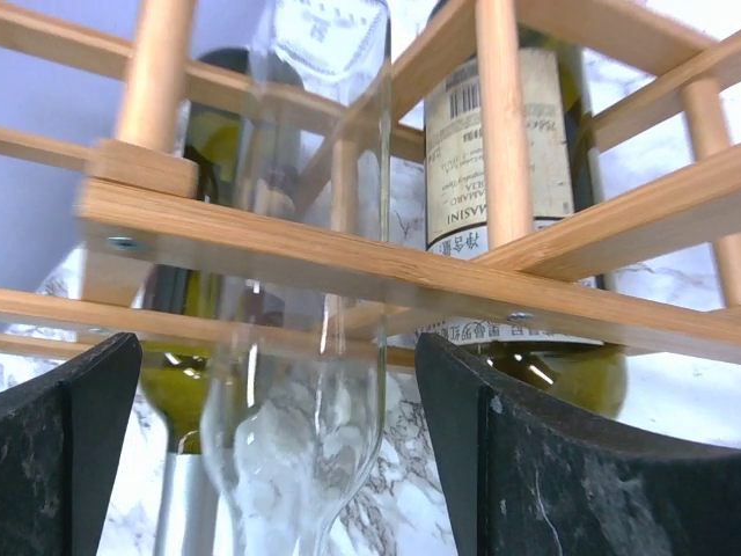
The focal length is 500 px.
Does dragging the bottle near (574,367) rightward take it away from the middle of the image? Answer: yes
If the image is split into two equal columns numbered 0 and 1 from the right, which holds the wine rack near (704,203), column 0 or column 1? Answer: column 0
